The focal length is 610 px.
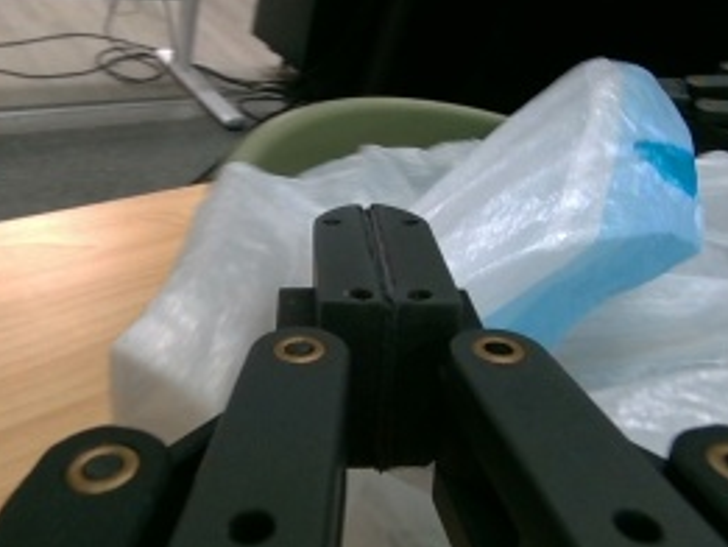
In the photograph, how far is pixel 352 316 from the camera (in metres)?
0.09

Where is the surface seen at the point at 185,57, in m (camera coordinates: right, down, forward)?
(-0.596, -0.719, 1.981)

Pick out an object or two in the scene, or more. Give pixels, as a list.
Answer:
- blue band (612, 191)

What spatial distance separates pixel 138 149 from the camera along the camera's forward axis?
1.62m

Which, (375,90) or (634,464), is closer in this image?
(634,464)

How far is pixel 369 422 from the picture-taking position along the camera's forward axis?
8.9 centimetres

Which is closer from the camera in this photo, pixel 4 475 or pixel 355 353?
pixel 355 353

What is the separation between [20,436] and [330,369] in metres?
0.29

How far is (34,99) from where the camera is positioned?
165.5cm

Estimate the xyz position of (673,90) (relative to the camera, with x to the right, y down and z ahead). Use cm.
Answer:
(13.8, -8.2, 27.9)

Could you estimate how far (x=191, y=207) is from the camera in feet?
1.58

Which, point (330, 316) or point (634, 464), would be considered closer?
point (634, 464)

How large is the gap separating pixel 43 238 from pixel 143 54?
72.83 inches

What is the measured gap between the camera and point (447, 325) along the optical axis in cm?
8.7

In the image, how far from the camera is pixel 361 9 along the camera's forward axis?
1.69 m

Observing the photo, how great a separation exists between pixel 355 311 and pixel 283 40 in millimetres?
2027

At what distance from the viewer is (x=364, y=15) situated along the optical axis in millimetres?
1685

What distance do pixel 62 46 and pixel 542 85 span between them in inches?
60.55
